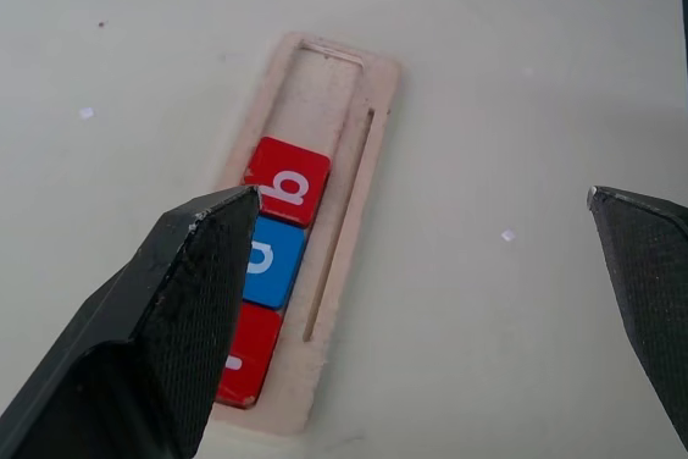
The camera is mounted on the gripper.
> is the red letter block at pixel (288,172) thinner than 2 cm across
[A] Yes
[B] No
B
